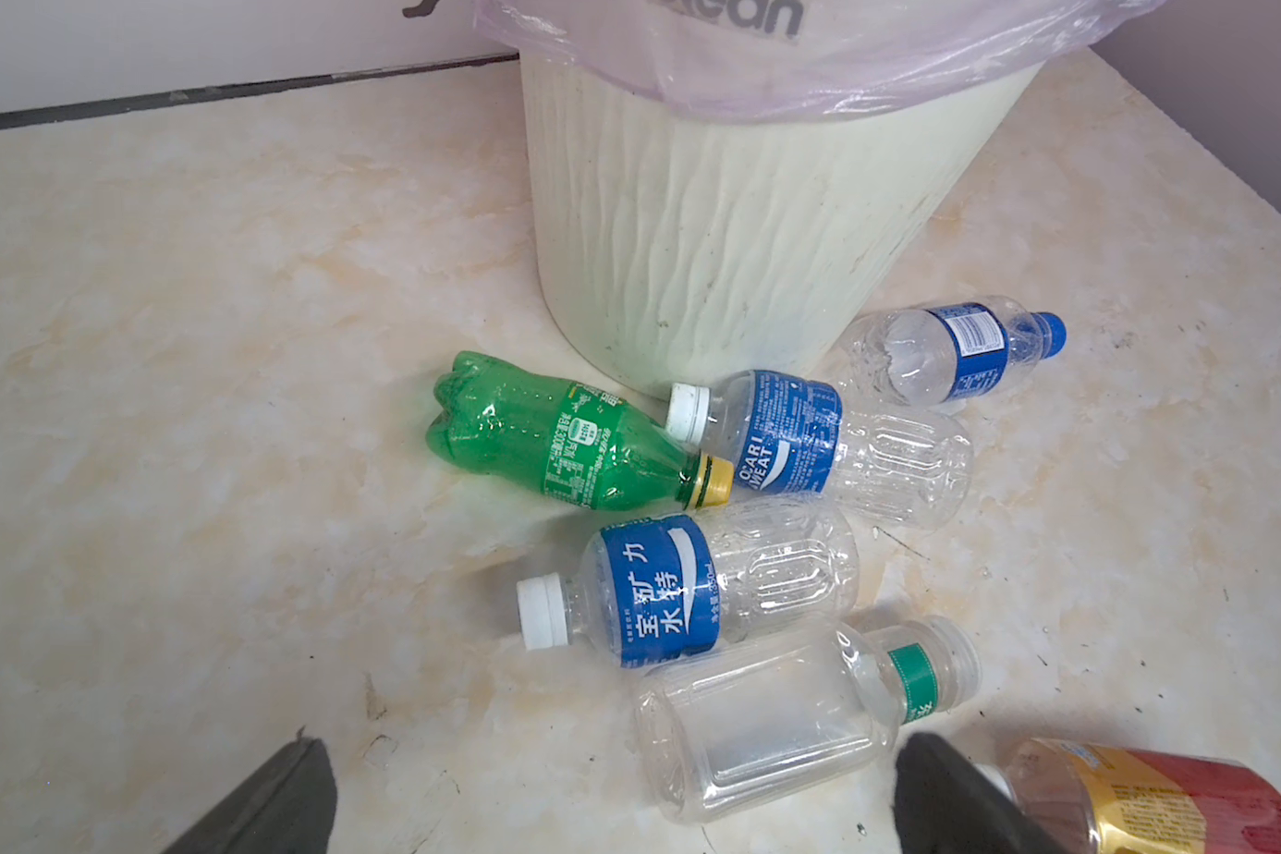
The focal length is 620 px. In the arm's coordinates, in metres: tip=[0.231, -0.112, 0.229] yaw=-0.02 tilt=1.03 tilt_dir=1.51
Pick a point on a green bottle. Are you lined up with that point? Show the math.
Green bottle: pixel (544, 432)
Where the gripper would land if lowered vertically: (568, 820)
Gap right in the picture: about -0.017 m
Gap up in the picture: about 0.155 m
Picture right, in the arm's axes = (cos(yaw), sin(yaw)) = (cos(-0.02), sin(-0.02)) = (1.000, -0.020)
Picture up, in the arm's axes = (-sin(yaw), cos(yaw)) = (0.020, 1.000)
Move = gap right * picture right + gap up * picture up = -0.017 * (1.000, -0.020) + 0.155 * (0.020, 1.000) = (-0.014, 0.155) m
Target = tip + move = (0.231, -0.112) + (-0.014, 0.155) = (0.217, 0.043) m
Length of the move = sqrt((-0.014)^2 + 0.155^2) = 0.156 m
Lined up (within 0.02 m)? 0.156 >= 0.02, so no
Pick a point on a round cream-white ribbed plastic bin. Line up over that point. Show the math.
Round cream-white ribbed plastic bin: pixel (717, 235)
Where the gripper would land if lowered vertically: (568, 820)
Gap right in the picture: about 0.056 m
Gap up in the picture: about 0.199 m
Picture right, in the arm's axes = (cos(yaw), sin(yaw)) = (cos(-0.02), sin(-0.02)) = (1.000, -0.020)
Picture up, in the arm's axes = (-sin(yaw), cos(yaw)) = (0.020, 1.000)
Move = gap right * picture right + gap up * picture up = 0.056 * (1.000, -0.020) + 0.199 * (0.020, 1.000) = (0.060, 0.198) m
Target = tip + move = (0.231, -0.112) + (0.060, 0.198) = (0.291, 0.086) m
Length of the move = sqrt(0.060^2 + 0.198^2) = 0.207 m
Already lined up (within 0.02 m)? 0.207 >= 0.02, so no
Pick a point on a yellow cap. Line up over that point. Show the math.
Yellow cap: pixel (717, 469)
Where the gripper would land if lowered vertically: (568, 820)
Gap right in the picture: about 0.072 m
Gap up in the picture: about 0.143 m
Picture right, in the arm's axes = (cos(yaw), sin(yaw)) = (cos(-0.02), sin(-0.02)) = (1.000, -0.020)
Picture up, in the arm's axes = (-sin(yaw), cos(yaw)) = (0.020, 1.000)
Move = gap right * picture right + gap up * picture up = 0.072 * (1.000, -0.020) + 0.143 * (0.020, 1.000) = (0.075, 0.142) m
Target = tip + move = (0.231, -0.112) + (0.075, 0.142) = (0.306, 0.030) m
Length of the move = sqrt(0.075^2 + 0.142^2) = 0.161 m
Already lined up (within 0.02 m)? 0.161 >= 0.02, so no
